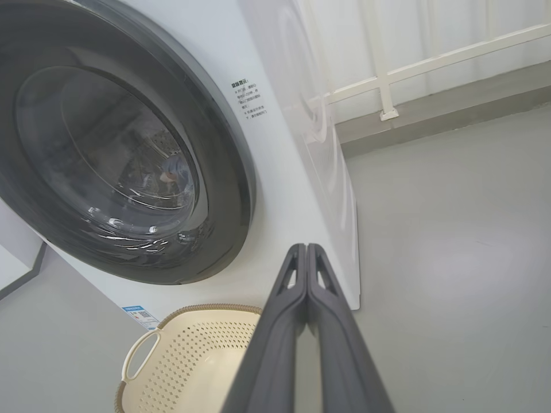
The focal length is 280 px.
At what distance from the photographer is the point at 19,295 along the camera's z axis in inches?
55.92

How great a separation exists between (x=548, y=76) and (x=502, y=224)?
759mm

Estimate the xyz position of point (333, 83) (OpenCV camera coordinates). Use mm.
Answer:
(229, -488, 1084)

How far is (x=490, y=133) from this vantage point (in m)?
0.903

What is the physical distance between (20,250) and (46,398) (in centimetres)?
110.2

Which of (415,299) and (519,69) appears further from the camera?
(519,69)

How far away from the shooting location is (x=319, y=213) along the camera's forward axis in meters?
0.433

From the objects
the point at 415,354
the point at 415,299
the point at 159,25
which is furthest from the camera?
the point at 415,299

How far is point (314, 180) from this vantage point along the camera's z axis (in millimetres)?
421

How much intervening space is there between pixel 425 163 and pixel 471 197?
0.793 feet

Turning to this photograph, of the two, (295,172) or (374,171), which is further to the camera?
(374,171)

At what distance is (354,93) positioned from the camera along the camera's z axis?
1.053m

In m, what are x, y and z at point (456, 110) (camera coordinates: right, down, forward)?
(0.678, -0.362, 0.986)

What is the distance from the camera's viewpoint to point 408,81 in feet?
3.550

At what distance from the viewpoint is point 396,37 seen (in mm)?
965

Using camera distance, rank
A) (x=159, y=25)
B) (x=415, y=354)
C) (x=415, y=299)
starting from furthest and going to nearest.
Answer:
(x=415, y=299), (x=415, y=354), (x=159, y=25)

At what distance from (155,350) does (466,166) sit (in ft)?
3.170

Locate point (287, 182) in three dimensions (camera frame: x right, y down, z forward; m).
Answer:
(0.017, -0.035, 0.408)

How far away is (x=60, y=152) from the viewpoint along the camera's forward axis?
1.692 feet

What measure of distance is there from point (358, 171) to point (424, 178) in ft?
0.807

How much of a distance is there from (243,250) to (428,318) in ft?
1.211

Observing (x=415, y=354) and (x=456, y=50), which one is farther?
(x=456, y=50)

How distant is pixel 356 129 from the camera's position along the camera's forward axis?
1.126m
